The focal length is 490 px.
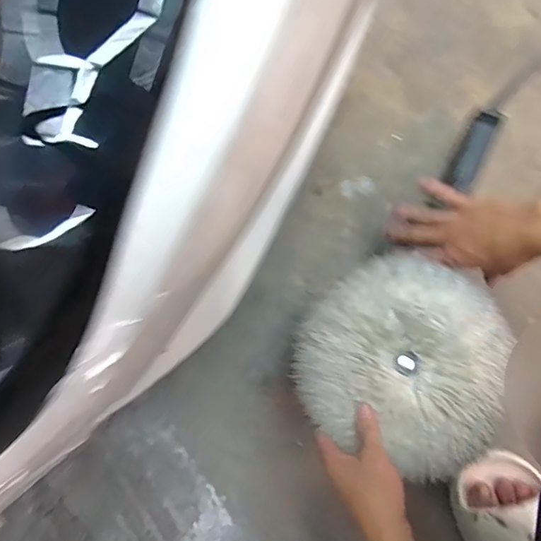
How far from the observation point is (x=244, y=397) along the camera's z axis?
63.9cm

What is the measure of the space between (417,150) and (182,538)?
0.608m

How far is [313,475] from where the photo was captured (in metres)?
0.620

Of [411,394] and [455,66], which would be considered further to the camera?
[455,66]

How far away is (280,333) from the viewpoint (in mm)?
656

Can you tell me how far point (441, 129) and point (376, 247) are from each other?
8.11 inches

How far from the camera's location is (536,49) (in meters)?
0.767

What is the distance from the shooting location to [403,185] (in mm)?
708

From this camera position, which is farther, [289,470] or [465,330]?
[289,470]

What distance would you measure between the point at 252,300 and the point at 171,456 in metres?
0.226

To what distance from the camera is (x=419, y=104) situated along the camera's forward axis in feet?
2.460

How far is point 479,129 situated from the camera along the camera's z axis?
2.197 ft

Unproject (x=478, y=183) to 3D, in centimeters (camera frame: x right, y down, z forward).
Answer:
(28.1, -11.7, 69.8)

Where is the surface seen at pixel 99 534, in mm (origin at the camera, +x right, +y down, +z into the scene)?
(-213, 328, 597)

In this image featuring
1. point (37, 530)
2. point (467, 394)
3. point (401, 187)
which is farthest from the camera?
point (401, 187)

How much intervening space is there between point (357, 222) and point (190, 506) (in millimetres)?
434

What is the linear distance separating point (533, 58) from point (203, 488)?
2.505 feet

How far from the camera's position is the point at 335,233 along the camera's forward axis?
70.0 cm

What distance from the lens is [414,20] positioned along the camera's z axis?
767 mm

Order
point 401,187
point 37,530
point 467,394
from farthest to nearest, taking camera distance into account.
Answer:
1. point 401,187
2. point 37,530
3. point 467,394

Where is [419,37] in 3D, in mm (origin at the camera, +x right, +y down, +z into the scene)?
(221, -350, 764)

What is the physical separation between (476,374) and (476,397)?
0.023 m
